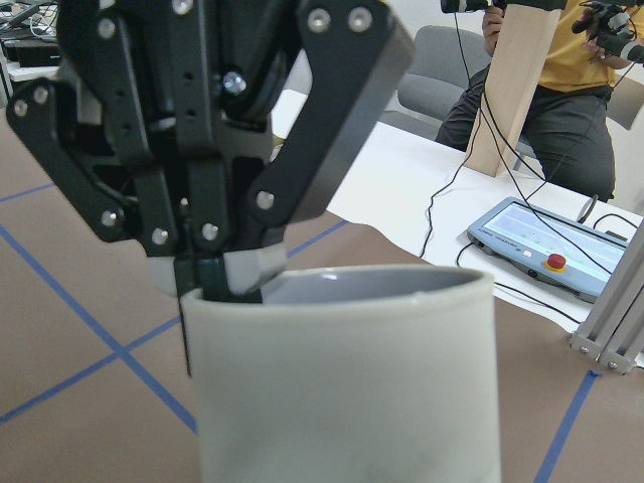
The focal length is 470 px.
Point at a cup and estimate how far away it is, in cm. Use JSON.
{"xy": [356, 377], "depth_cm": 9.3}
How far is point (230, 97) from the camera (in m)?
0.13
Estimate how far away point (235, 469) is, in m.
0.11
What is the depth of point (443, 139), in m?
1.66
